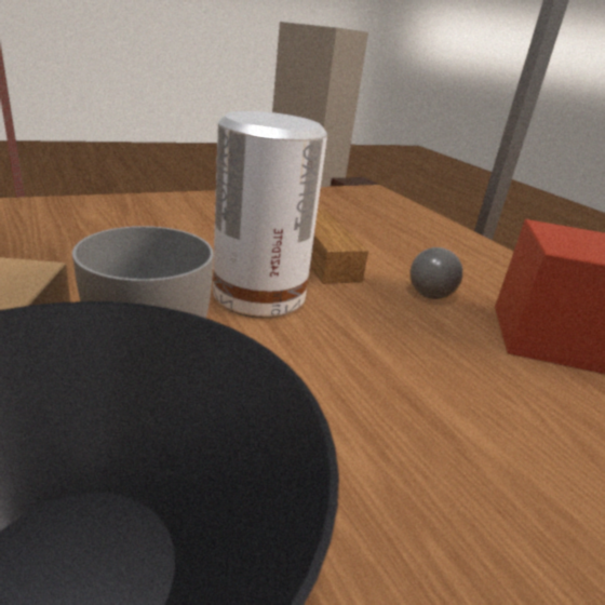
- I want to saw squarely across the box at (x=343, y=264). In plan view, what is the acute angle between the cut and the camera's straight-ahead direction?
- 72°
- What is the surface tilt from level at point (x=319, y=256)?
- 90°
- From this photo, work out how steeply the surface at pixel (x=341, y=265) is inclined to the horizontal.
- 90°
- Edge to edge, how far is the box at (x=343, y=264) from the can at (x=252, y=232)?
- 0.9 inches
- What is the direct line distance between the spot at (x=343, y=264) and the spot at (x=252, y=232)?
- 4.2 inches
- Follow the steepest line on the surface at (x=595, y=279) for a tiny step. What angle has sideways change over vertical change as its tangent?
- 0°
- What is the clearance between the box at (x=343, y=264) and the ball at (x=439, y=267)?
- 1.3 inches
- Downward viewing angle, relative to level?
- 28°
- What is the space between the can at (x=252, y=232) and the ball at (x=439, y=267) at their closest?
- 3.3 inches
